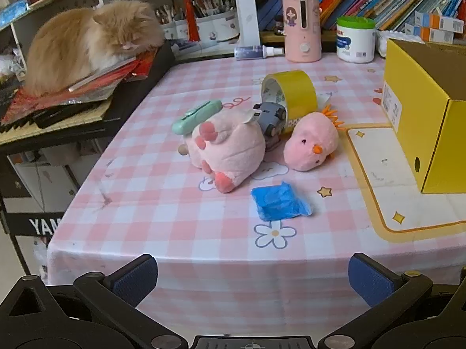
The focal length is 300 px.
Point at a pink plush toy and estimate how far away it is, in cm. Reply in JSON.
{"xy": [227, 147], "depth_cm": 30.4}
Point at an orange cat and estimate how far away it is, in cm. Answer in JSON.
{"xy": [78, 43], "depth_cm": 54.8}
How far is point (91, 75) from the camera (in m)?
0.56
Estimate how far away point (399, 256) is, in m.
0.25
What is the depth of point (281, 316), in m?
0.31
